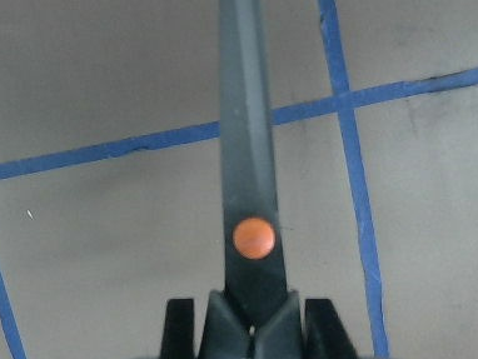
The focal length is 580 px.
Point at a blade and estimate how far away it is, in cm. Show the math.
Position in the image: (254, 282)
Opposite edges: (220, 107), (268, 106)
Span in pixels = √((268 - 220)² + (107 - 106)²) = 48 px
Real span ≈ 1.2 cm
Depth = focal length · real span / span in pixels = 580 · 1.2 / 48 = 14.5 cm
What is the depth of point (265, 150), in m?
0.143
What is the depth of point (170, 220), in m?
0.368
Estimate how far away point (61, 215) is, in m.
0.369
